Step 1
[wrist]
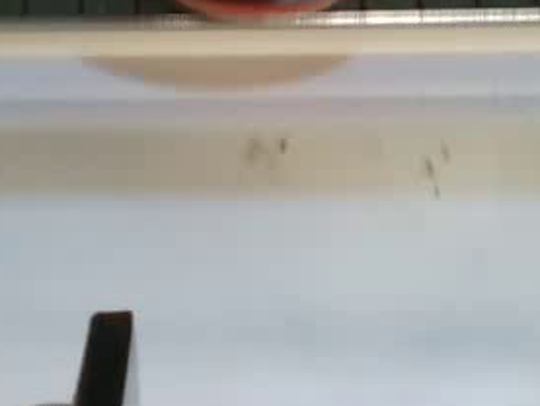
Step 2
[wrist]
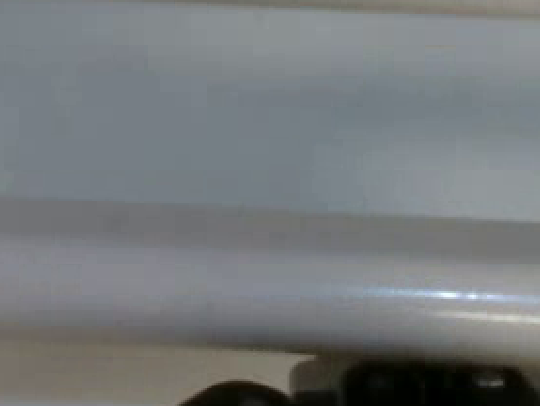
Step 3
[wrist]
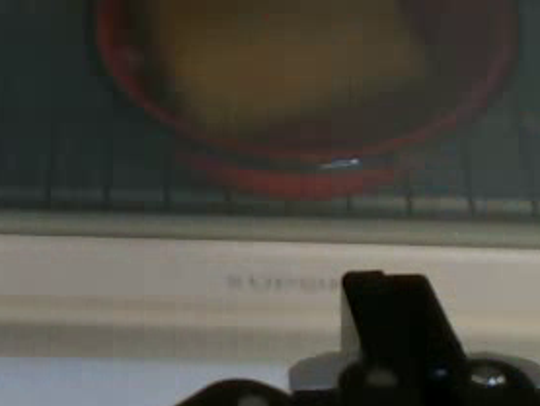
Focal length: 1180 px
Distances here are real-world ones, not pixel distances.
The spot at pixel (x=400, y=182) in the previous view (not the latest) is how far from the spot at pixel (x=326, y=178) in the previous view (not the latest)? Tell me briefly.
That's roughly 0.8 inches.
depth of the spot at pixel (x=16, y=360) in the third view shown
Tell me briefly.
Roughly 18.2 inches.
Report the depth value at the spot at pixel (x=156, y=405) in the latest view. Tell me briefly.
Roughly 17.9 inches.
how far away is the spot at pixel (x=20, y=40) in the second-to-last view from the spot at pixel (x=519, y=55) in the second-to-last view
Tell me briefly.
It comes to 5.7 inches.
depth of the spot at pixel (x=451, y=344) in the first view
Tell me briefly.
Maybe 18.7 inches.
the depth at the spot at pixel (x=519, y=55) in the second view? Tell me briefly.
Close to 13.6 inches.
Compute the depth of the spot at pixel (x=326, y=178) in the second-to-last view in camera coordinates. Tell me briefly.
13.3 inches or so.
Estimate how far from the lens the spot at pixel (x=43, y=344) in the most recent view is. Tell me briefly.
Estimated at 18.3 inches.
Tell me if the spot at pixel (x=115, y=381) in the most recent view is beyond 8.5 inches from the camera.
Yes.
